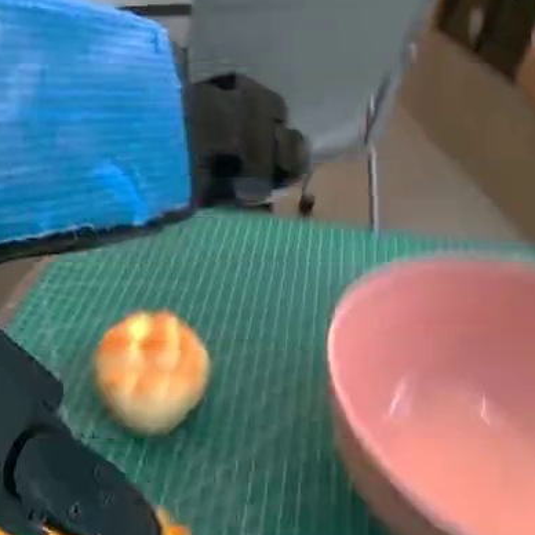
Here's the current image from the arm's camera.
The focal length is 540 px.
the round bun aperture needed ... 74 millimeters
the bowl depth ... 336 millimeters
